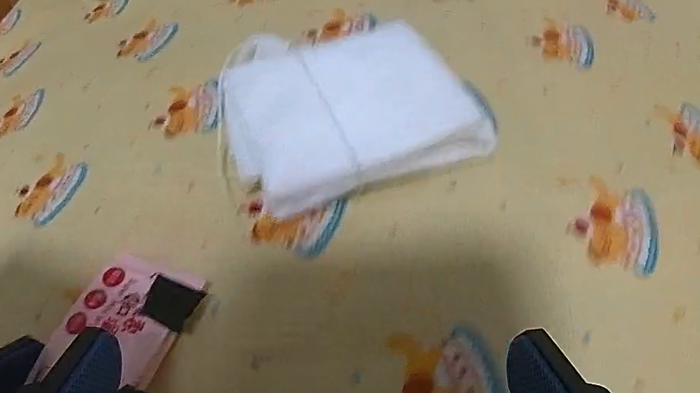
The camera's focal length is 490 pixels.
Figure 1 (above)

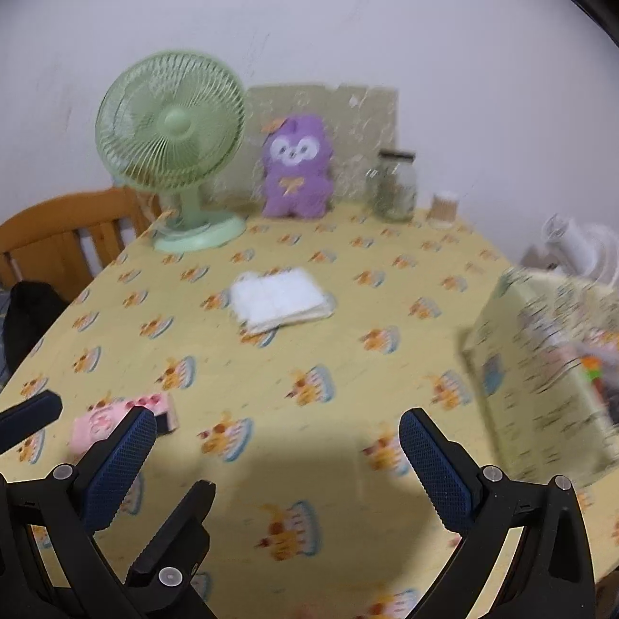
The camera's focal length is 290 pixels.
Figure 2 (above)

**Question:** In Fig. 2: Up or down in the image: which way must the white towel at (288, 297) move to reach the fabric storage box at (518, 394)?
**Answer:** down

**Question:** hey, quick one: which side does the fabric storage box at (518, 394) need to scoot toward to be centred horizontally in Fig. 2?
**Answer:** left

